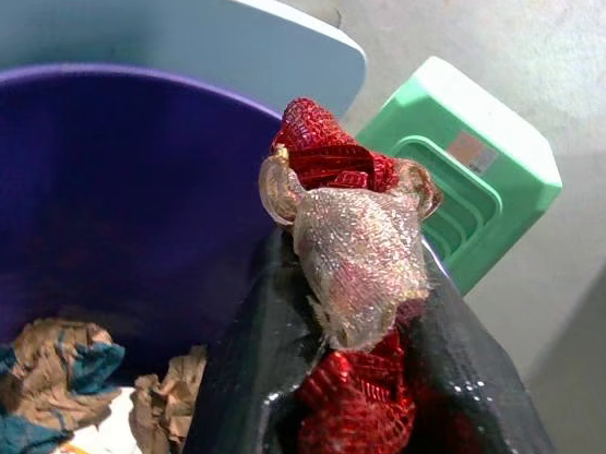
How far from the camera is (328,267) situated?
0.201 feet

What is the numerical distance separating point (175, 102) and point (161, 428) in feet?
0.836

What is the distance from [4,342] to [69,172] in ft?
0.427

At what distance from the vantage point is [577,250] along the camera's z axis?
2.809ft

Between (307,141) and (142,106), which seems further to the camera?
(142,106)

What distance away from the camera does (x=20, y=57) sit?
22.7 cm

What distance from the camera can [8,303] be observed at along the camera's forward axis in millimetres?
284

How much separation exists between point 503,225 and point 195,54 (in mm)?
486

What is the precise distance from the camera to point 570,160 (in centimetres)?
81.8

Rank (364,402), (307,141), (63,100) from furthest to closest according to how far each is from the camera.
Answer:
(63,100) → (307,141) → (364,402)

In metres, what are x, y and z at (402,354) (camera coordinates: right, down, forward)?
(0.014, 0.017, 0.061)

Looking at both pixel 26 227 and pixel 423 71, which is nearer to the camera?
pixel 26 227

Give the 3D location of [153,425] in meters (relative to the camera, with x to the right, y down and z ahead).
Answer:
(-0.119, 0.158, 0.357)

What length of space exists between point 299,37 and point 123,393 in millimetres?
313

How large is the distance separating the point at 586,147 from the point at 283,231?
0.904 m

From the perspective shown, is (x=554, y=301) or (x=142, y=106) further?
(x=554, y=301)

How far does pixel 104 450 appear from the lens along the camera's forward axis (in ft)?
1.081

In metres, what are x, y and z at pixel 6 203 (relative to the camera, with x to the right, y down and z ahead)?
(-0.158, -0.013, 0.236)

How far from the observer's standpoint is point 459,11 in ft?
2.731

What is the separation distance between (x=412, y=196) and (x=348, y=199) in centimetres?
1.3

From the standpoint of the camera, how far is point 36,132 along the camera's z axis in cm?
22.6

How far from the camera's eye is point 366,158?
3.00 inches

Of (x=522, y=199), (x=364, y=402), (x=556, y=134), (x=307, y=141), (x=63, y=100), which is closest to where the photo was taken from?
(x=364, y=402)
